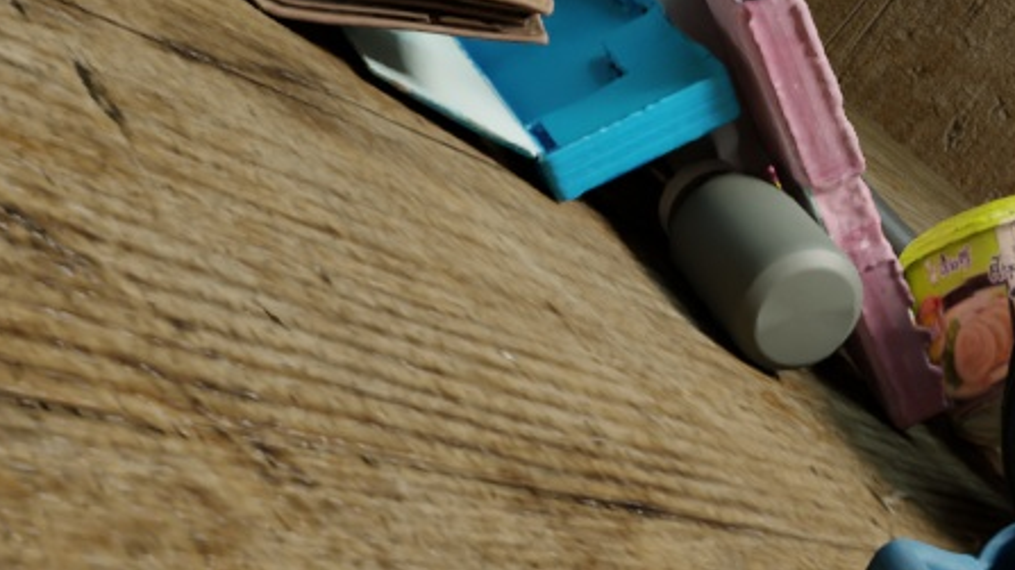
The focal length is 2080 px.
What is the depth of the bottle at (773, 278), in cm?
89.0
